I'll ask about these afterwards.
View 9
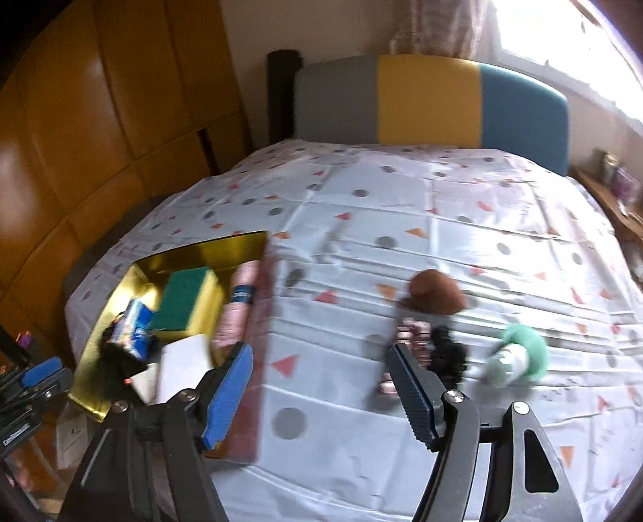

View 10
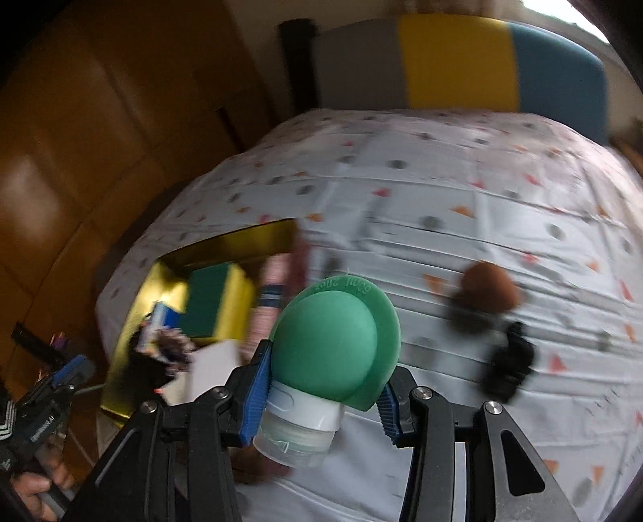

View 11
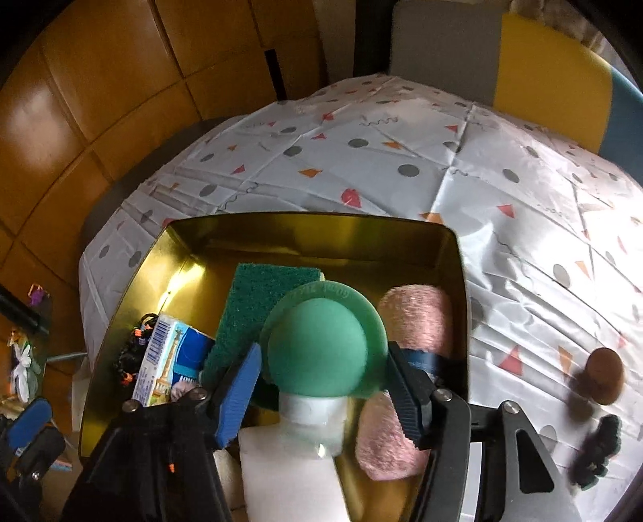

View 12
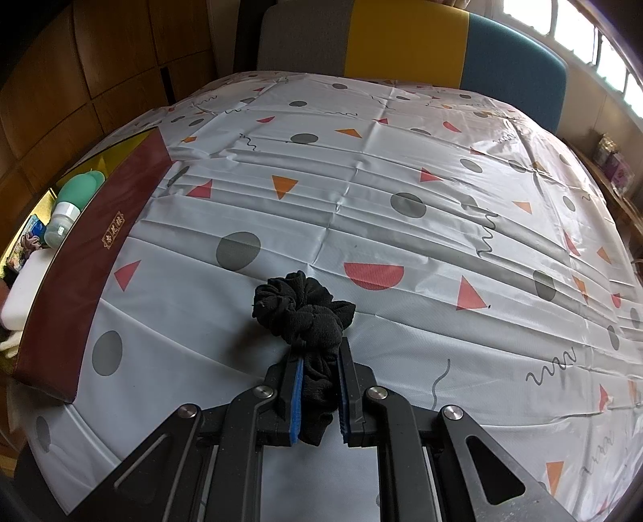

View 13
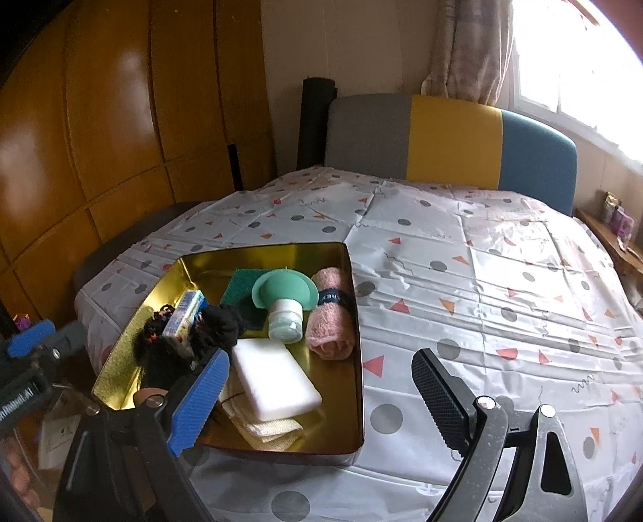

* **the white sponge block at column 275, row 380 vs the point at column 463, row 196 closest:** The white sponge block at column 275, row 380.
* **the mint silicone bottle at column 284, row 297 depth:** 255 mm.
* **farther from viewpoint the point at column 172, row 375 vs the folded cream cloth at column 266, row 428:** The point at column 172, row 375.
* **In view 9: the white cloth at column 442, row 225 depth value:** 371 mm.
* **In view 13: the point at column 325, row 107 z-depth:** 991 mm.
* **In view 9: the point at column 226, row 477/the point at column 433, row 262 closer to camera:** The point at column 226, row 477.
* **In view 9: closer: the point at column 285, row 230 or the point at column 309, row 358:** The point at column 309, row 358.
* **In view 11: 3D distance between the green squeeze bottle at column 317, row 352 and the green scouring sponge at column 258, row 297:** 80 mm.
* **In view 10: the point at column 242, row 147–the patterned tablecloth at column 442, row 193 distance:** 1167 mm.
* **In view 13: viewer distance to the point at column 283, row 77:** 1083 mm.
